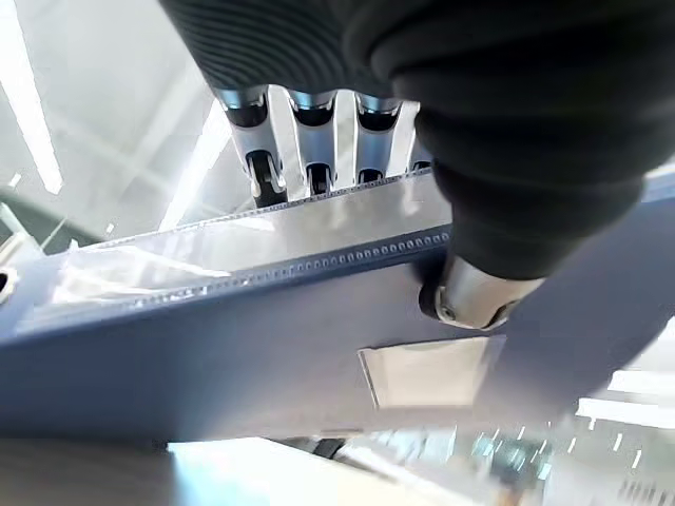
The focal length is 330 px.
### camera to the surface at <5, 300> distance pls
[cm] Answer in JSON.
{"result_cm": 11.3}

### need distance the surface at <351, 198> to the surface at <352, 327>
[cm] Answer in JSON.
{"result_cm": 4.7}

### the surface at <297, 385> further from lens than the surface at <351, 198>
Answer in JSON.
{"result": true}

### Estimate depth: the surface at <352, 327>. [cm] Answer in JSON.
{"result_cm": 11.8}

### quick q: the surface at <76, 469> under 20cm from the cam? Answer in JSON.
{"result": true}

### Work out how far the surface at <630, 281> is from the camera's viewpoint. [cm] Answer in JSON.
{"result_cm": 11.8}

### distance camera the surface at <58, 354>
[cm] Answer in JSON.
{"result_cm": 10.8}

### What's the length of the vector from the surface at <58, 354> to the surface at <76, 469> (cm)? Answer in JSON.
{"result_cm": 6.4}

